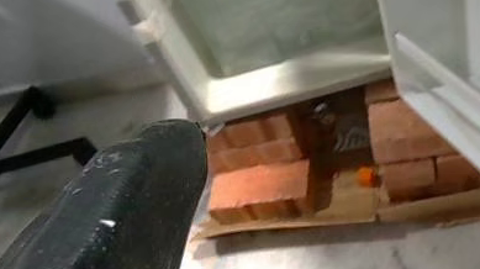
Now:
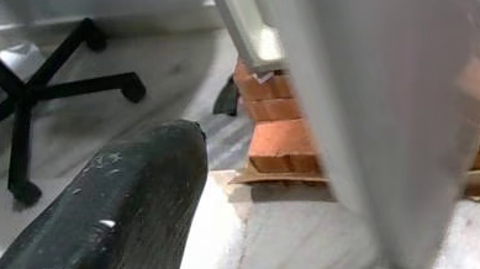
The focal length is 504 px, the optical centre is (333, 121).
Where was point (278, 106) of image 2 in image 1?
[234, 156]
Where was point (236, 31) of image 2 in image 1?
[180, 87]
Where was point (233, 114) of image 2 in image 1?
hidden
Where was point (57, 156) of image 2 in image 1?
[9, 232]
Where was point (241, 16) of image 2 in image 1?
[184, 72]
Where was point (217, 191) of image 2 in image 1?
hidden
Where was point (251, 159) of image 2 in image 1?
[211, 213]
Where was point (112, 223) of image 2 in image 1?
on the gripper
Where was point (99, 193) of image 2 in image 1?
on the gripper
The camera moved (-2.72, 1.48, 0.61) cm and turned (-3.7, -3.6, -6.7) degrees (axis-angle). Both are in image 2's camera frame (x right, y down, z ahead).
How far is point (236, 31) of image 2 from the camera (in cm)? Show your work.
In image 1: (180, 87)
Lens distortion: small
Without the rotation = (180, 87) rotated by (3.7, 3.6, 6.7) degrees = (220, 39)
Shift in x = 220 - 236 = -16 px
Pixels from centre = 220 - 333 = -113 px
Depth = (focal length · move right - pixels from centre · move ahead) / shift = (504 · (-2.72) - (-113) · 0.61) / (-16) = (-1370.88 - (-68.93)) / (-16) = -1301.95 / (-16) = 81.4 cm
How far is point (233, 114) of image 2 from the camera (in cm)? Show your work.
In image 1: hidden, so can't triangulate
Depth ≈ 115.5 cm
